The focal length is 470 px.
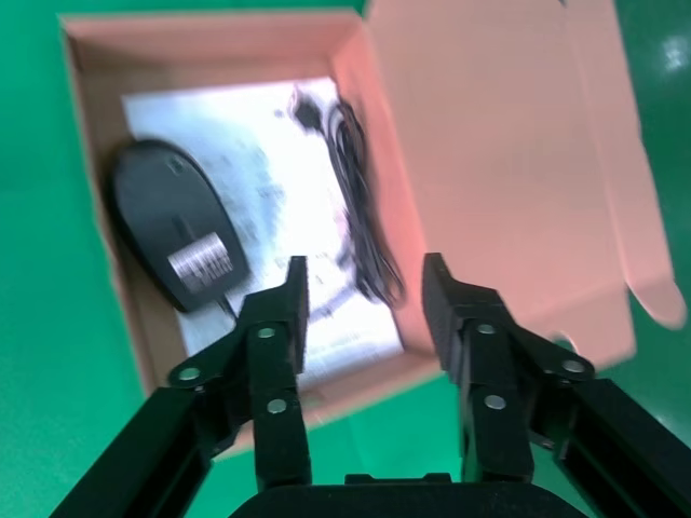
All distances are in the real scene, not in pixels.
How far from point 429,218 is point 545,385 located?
204 mm

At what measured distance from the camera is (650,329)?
47.0 cm

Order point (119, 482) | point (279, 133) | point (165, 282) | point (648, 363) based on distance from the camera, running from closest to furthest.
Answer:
point (119, 482) → point (165, 282) → point (279, 133) → point (648, 363)

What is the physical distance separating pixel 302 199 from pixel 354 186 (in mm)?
38

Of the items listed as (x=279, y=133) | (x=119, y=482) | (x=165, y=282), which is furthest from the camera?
(x=279, y=133)

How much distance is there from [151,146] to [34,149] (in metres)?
0.078

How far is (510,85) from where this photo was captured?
33.7 centimetres

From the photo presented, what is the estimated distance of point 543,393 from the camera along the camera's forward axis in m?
0.108

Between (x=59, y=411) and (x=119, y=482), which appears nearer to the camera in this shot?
(x=119, y=482)

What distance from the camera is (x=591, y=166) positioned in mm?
362

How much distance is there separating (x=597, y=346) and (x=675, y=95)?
28.3 cm

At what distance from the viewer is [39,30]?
0.922 ft

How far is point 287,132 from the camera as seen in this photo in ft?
1.102

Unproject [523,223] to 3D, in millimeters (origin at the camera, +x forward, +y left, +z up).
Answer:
(331, -124, 25)

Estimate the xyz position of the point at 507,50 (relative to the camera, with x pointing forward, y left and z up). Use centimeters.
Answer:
(33.9, -11.6, 15.0)

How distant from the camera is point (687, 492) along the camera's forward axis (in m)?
0.075

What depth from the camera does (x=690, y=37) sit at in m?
0.456

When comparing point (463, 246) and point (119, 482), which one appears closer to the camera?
point (119, 482)

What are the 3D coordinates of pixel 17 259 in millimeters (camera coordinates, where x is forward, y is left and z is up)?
(267, 189, 0)

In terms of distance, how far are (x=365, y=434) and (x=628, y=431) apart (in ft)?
0.922

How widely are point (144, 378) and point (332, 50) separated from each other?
0.244 m

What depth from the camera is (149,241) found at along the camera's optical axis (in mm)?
259

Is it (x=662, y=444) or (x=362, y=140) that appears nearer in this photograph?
(x=662, y=444)
